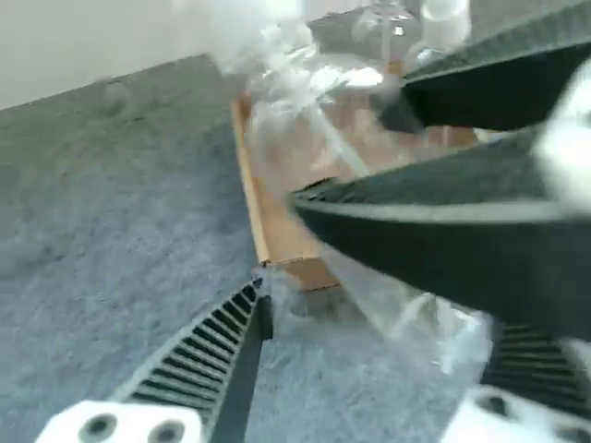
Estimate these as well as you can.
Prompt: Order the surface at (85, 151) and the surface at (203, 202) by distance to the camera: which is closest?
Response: The surface at (203, 202)

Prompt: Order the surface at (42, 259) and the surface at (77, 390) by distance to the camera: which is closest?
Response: The surface at (77, 390)

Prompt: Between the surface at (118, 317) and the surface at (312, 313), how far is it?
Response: 118 mm

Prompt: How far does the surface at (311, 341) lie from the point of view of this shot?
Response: 235 mm

